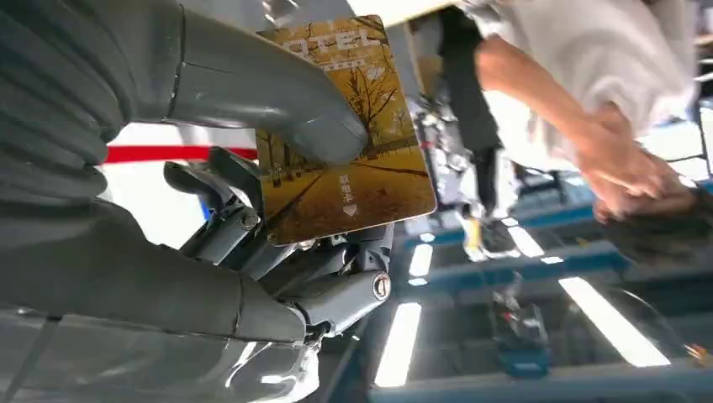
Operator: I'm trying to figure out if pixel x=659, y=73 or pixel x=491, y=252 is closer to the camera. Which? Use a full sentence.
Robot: The nearer to the camera, of pixel x=659, y=73 and pixel x=491, y=252, is pixel x=659, y=73.
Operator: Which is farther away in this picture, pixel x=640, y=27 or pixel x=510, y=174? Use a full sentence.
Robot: Of pixel x=640, y=27 and pixel x=510, y=174, the one farther from the camera is pixel x=510, y=174.
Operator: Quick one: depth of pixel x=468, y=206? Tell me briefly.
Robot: The photo places pixel x=468, y=206 at a depth of 6.6 feet.
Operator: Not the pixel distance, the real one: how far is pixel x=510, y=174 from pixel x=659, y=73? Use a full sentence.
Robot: Measured point to point, pixel x=510, y=174 and pixel x=659, y=73 are 4.5 feet apart.
